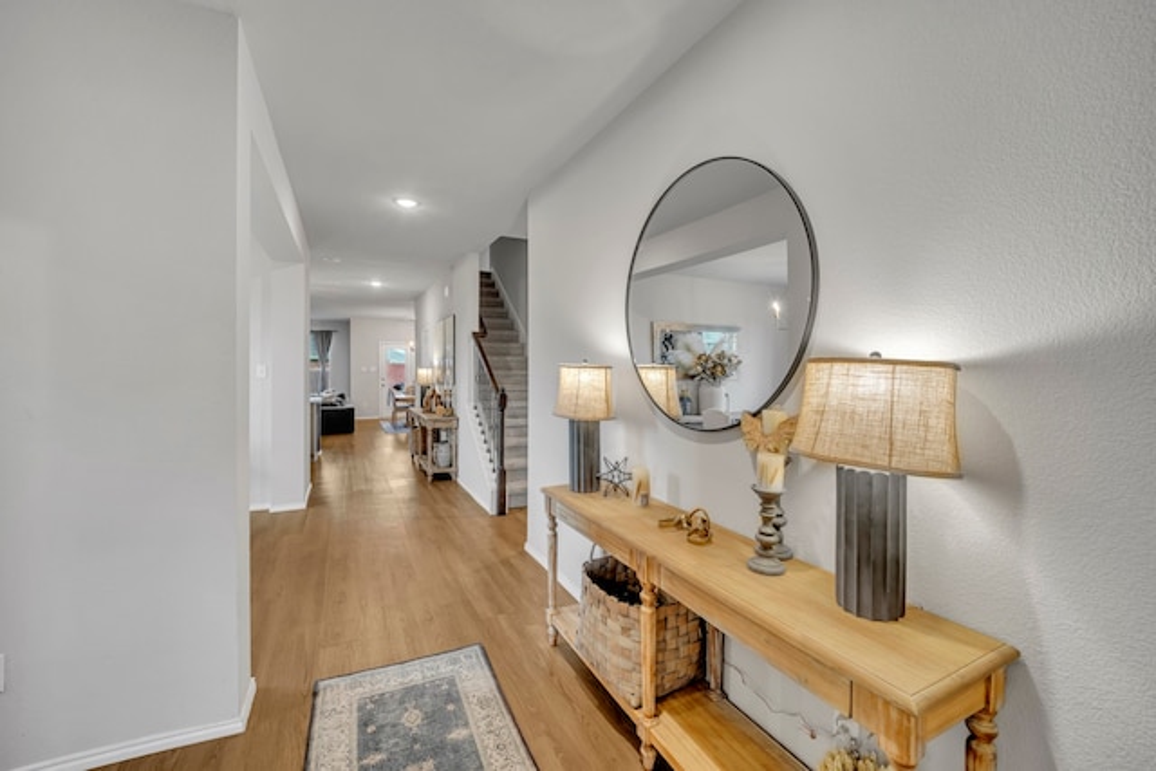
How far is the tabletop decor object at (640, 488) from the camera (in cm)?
205.7
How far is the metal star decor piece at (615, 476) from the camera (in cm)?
232.4
